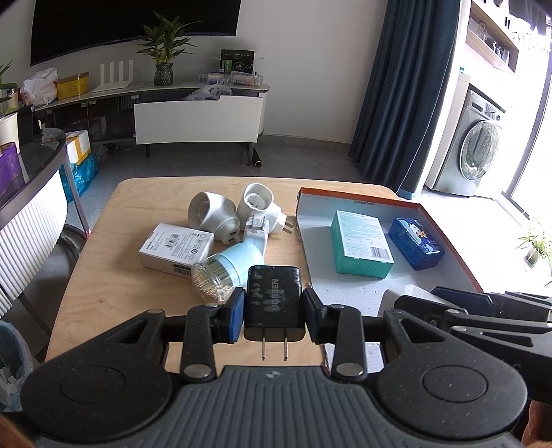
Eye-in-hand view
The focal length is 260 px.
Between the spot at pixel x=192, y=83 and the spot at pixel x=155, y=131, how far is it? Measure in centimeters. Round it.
About 32 cm.
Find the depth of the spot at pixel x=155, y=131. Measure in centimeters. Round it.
About 99 cm.
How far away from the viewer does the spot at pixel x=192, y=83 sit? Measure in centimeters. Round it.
About 106 cm.
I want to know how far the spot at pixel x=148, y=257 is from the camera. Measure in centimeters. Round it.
About 26 cm.
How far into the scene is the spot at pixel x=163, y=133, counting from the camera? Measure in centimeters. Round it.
About 101 cm.
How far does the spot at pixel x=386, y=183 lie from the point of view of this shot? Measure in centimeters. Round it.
About 129 cm.
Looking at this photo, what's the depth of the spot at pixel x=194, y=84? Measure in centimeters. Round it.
About 106 cm.
